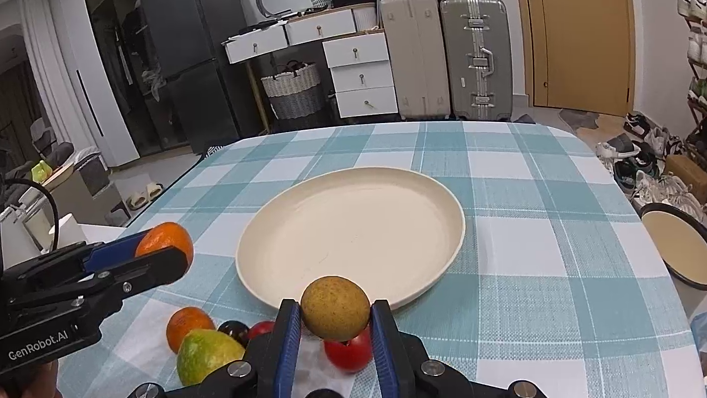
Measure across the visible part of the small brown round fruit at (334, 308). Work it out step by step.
Actual size ≈ 2.5 cm
Endpoints: (330, 340), (339, 276)
Size in the image = √((339 − 330)² + (340 − 276)²) = 65 px
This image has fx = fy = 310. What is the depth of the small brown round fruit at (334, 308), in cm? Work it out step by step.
Depth = focal length × actual size / size in the image = 310 × 2.5 / 65 = 11.9 cm
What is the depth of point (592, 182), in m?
0.268
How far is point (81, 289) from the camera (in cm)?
10.4
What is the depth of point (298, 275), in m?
0.257
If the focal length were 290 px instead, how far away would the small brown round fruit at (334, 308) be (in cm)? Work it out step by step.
Depth = focal length × actual size / size in the image = 290 × 2.5 / 65 = 11.2 cm
